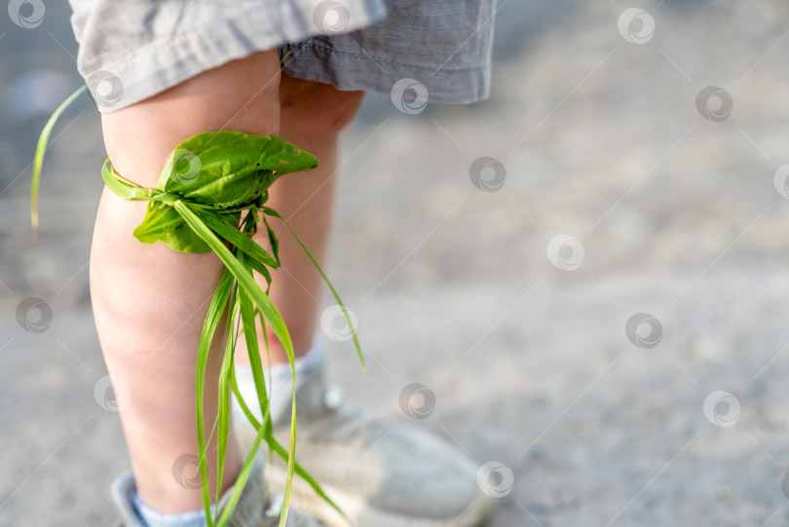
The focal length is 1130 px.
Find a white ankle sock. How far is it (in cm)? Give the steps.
Location: (276, 384)
Edges: (233, 411), (324, 350)
Apparent size = √((324 − 233)² + (411 − 350)²) = 110 px
Actual size ≈ 6.2 cm
Distance from the camera = focal length × actual size ÷ apparent size = 1130 × 6.2 ÷ 110 = 63.7 cm
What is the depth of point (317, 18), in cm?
44.6
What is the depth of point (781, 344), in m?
0.81
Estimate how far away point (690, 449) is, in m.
0.71
